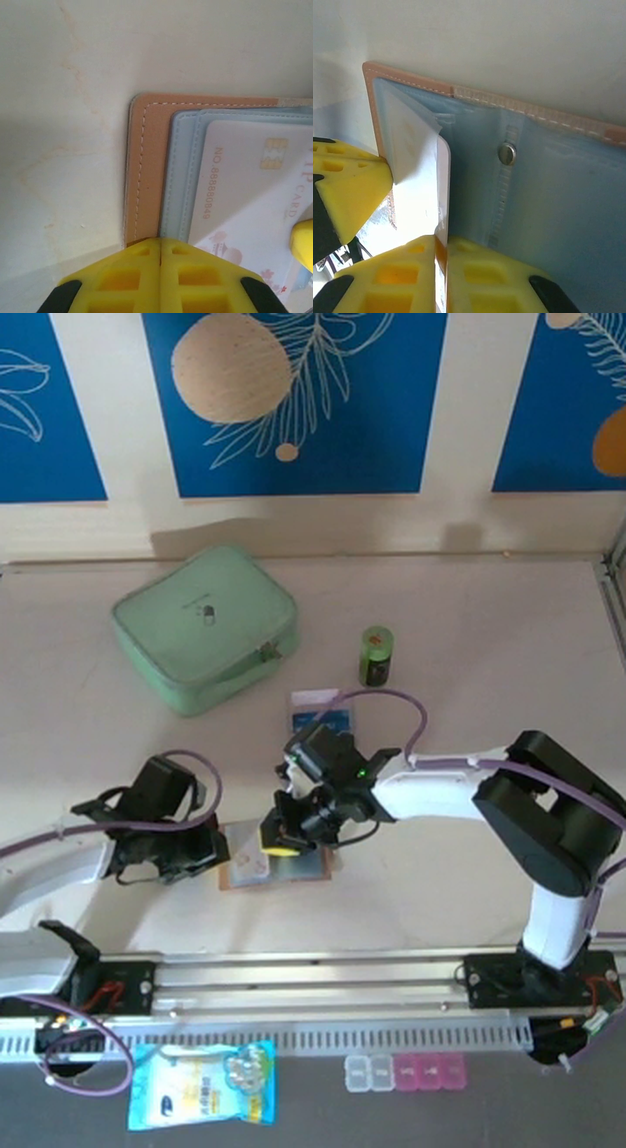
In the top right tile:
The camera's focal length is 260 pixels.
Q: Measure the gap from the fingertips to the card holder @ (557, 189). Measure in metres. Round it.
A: 0.05 m
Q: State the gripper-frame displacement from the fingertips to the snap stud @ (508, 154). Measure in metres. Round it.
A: 0.02 m to the right / 0.04 m up / 0.00 m forward
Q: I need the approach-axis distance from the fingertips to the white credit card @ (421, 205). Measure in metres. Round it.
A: 0.03 m
